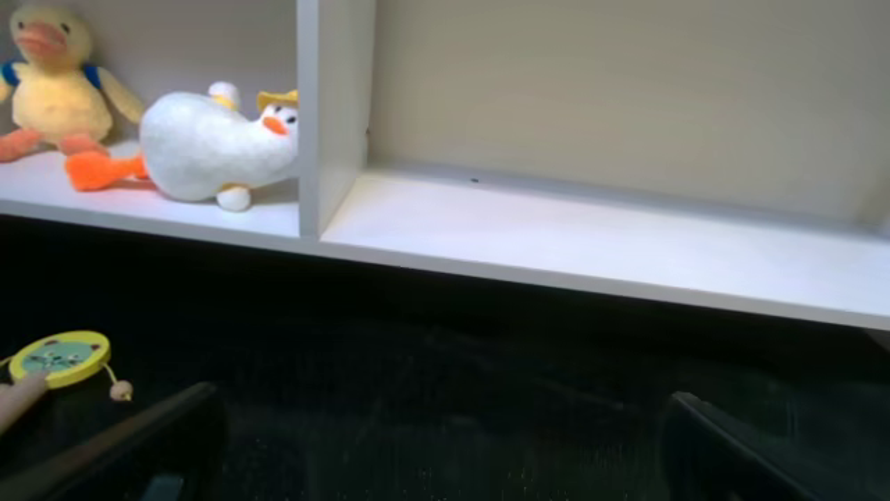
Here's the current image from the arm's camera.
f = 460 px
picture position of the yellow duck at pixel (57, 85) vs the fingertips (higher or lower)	higher
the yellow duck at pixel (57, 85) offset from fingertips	left: 31.8 centimetres, up: 2.3 centimetres, forward: 31.2 centimetres
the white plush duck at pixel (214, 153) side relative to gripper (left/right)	left
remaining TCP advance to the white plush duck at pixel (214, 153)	22.9 centimetres
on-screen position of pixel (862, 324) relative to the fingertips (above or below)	above
